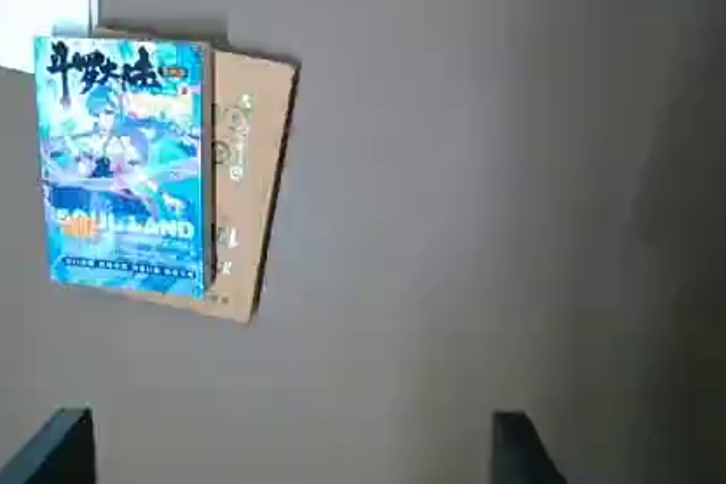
(1) My fingers vs the book at (123, 103): how far apart, left to right, in centimetres?
Solution: 16.7 centimeters left
(2) Robot, how far up or down in your own frame do you need to shift to line up with the book at (123, 103), in centimetres?
Solution: 7.9 centimeters up
